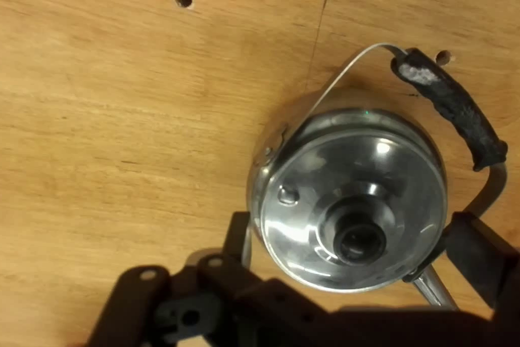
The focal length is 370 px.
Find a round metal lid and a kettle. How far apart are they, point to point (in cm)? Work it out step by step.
Round metal lid: pixel (353, 209), depth: about 17.5 cm
Kettle: pixel (346, 183), depth: about 17.8 cm
Offset across the image: about 1.2 cm
Depth offset = 17.8 - 17.5 = 0.3 cm
Distance = sqrt(offset across the image^2 + depth offset^2) = sqrt(1.2^2 + 0.3^2) = 1.2 cm
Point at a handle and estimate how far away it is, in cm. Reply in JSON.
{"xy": [432, 86], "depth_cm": 17.3}
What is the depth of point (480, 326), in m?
0.089
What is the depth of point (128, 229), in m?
0.274
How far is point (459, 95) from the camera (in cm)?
17.4
